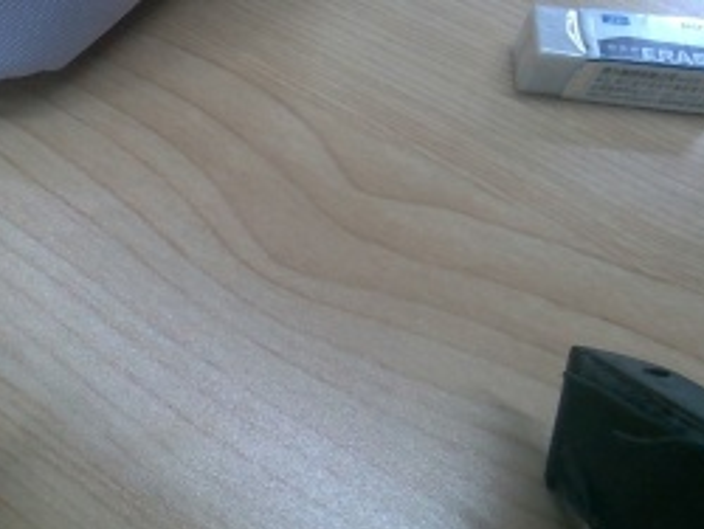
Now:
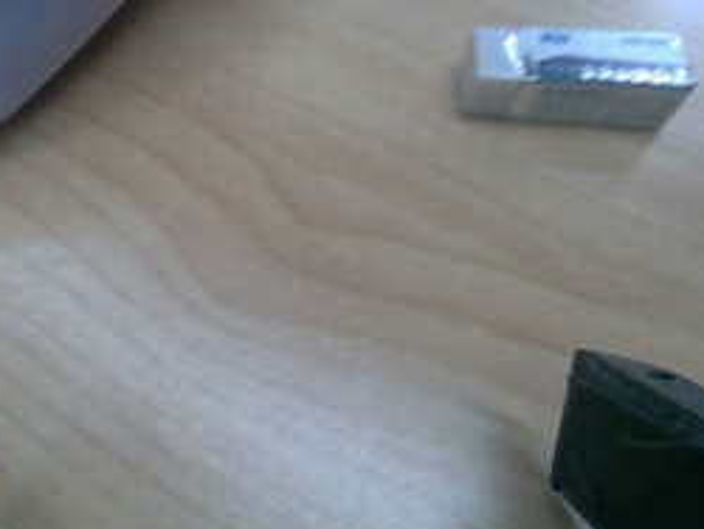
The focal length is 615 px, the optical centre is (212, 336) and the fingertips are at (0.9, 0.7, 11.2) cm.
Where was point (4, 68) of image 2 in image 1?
[64, 15]
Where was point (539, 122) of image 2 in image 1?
[594, 103]
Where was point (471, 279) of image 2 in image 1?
[528, 251]
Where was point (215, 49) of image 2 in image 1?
[269, 16]
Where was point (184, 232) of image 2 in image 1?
[238, 191]
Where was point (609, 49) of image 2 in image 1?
[669, 33]
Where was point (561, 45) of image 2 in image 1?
[622, 26]
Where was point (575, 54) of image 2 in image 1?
[635, 36]
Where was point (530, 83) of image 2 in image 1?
[590, 61]
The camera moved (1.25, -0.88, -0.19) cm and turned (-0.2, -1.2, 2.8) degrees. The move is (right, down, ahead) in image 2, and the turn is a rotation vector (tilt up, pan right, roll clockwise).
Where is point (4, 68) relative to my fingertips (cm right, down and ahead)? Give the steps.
In image 1: (64, 15)
Lens distortion: small
Corrected for the turn = (64, 15) rotated by (0.2, 1.2, -2.8) degrees = (62, 21)
Parallax in x = 62 - 4 = 58 px
Pixels from centre = 62 - 212 = -150 px
Depth = (focal length × move right - pixels from centre × move ahead) / parallax = (615 × 1.25 - (-150) × (-0.19)) / 58 = (768.75 - 28.5) / 58 = 740.25 / 58 = 12.8 cm
Right of the camera = (x - centre x) × depth / focal length = (4 - 212) × 12.8 / 615 = -4.3 cm
Down from the camera = (y - centre y) × depth / focal length = (68 - 336) × 12.8 / 615 = -5.6 cm
Offset = (right, down, depth) - fingertips = (-4.3, -5.6, 12.8) - (0.9, 0.7, 11.2) = (-5.2, -6.3, 1.6) cm
Would closing now pinch that exact spot? no
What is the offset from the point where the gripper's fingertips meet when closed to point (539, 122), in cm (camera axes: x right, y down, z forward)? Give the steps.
In image 1: (594, 103)
Lens distortion: small
Corrected for the turn = (594, 103) rotated by (0.2, 1.2, -2.8) degrees = (600, 78)
Parallax in x = 600 - 539 = 61 px
Pixels from centre = 600 - 212 = 388 px
Depth = (focal length × move right - pixels from centre × move ahead) / parallax = (615 × 1.25 - 388 × (-0.19)) / 61 = (768.75 - (-73.72)) / 61 = 842.47 / 61 = 13.8 cm
Right of the camera = (x - centre x) × depth / focal length = (539 - 212) × 13.8 / 615 = 7.3 cm
Down from the camera = (y - centre y) × depth / focal length = (122 - 336) × 13.8 / 615 = -4.8 cm
Offset = (right, down, depth) - fingertips = (7.3, -4.8, 13.8) - (0.9, 0.7, 11.2) = (6.4, -5.5, 2.6) cm
Would closing now pinch that exact spot? no
